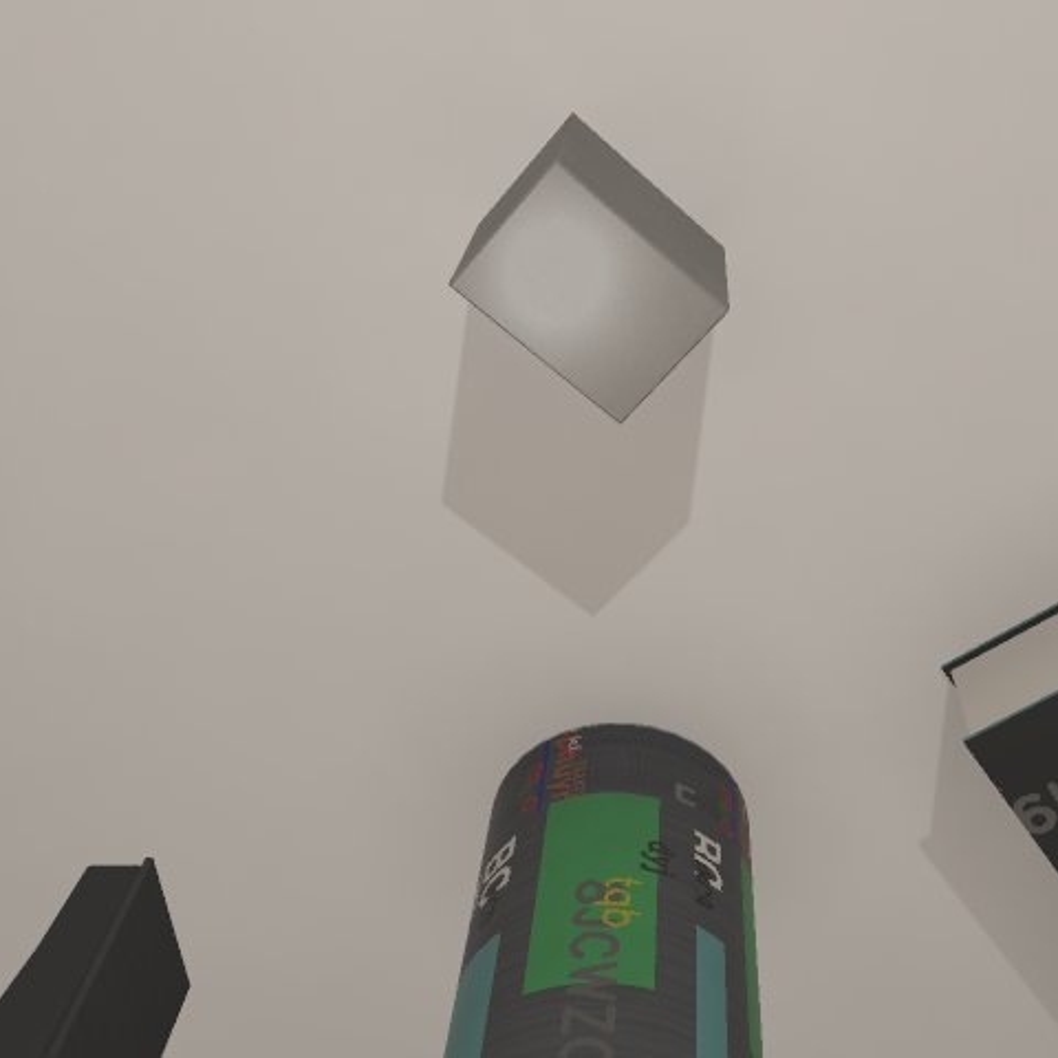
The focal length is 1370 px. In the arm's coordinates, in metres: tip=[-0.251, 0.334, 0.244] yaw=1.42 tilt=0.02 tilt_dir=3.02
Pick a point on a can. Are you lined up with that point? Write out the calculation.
Can: pixel (611, 907)
Going straight down, the gripper lands at: (701, 320)
Gap right in the picture ≈ -0.021 m
Gap up in the picture ≈ -0.101 m
Picture right, in the arm's axes = (cos(yaw), sin(yaw)) = (cos(1.42), sin(1.42)) = (0.150, 0.989)
Picture up, in the arm's axes = (-sin(yaw), cos(yaw)) = (-0.989, 0.150)
Move = gap right · picture right + gap up · picture up = -0.021 · (0.150, 0.989) + (-0.101) · (-0.989, 0.150) = (0.097, -0.036) m
Goal = tip + move = (-0.251, 0.334) + (0.097, -0.036) = (-0.154, 0.298) m
Length of the move = √(0.097² + (-0.036)²) = 0.103 m
Lined up (within 0.02 m)? 0.103 ≥ 0.02, so no
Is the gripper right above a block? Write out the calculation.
Block: pixel (596, 272)
Going straight down, the gripper lands at: (701, 320)
Gap right in the picture ≈ -0.018 m
Gap up in the picture ≈ 0.025 m
Picture right, in the arm's axes = (cos(yaw), sin(yaw)) = (cos(1.42), sin(1.42)) = (0.150, 0.989)
Picture up, in the arm's axes = (-sin(yaw), cos(yaw)) = (-0.989, 0.150)
Move = gap right · picture right + gap up · picture up = -0.018 · (0.150, 0.989) + 0.025 · (-0.989, 0.150) = (-0.027, -0.014) m
Goal = tip + move = (-0.251, 0.334) + (-0.027, -0.014) = (-0.278, 0.320) m
Length of the move = √((-0.027)² + (-0.014)²) = 0.030 m
Lined up (within 0.02 m)? 0.030 ≥ 0.02, so no
